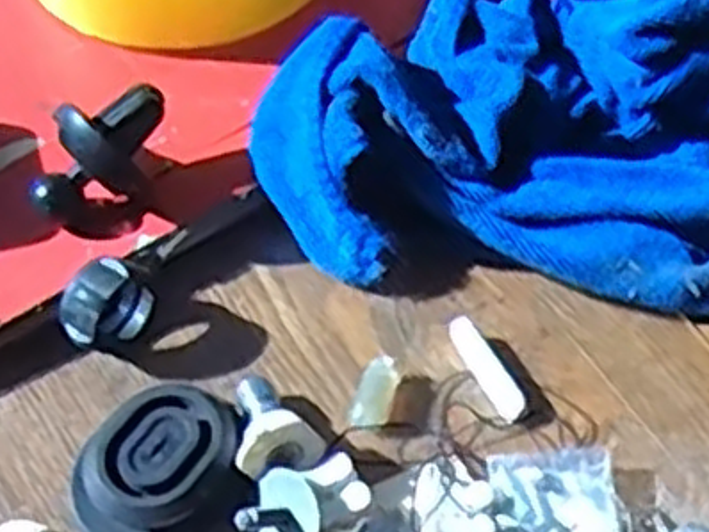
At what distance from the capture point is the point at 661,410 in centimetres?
34.9

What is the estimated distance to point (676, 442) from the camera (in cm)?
34.3

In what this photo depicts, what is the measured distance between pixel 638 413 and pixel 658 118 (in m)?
0.10

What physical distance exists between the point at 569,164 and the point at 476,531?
0.12 meters

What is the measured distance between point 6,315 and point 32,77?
97 millimetres

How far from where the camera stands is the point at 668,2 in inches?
14.22

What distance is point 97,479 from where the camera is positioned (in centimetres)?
31.1

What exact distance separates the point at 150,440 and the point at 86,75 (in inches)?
5.88

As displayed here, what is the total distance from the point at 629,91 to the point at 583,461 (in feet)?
0.41

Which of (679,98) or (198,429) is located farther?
(679,98)

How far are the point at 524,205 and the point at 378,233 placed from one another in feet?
0.15

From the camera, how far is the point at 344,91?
0.35m

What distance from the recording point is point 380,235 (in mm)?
354

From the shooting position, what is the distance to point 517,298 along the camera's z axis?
0.37 m

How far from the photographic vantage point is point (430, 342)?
359mm

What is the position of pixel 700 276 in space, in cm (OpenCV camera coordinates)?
(10.9, 0.3, 36.2)

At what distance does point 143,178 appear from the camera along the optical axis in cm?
35.9

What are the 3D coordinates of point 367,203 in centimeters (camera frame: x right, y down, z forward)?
(0.4, -1.9, 34.9)

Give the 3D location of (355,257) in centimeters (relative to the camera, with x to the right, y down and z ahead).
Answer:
(0.0, -0.3, 35.6)
